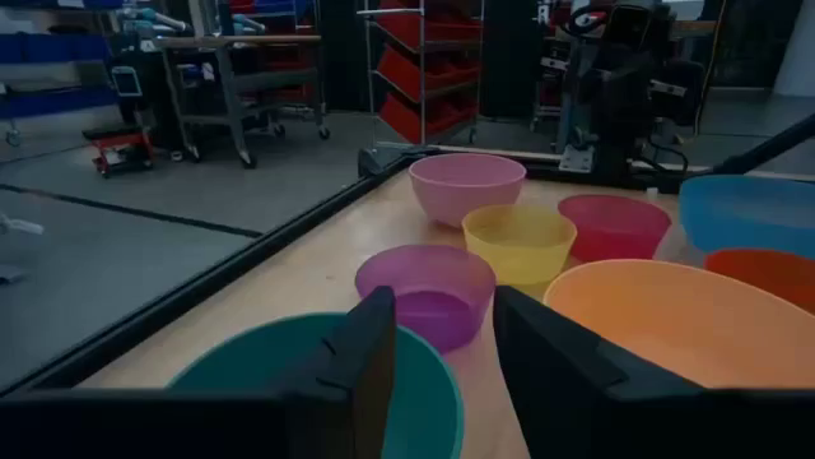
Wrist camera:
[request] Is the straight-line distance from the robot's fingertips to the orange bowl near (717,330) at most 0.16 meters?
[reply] no
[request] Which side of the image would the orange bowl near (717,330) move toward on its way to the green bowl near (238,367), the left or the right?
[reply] left
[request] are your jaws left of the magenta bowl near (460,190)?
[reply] yes
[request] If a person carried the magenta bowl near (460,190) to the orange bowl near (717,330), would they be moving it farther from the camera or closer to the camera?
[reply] closer
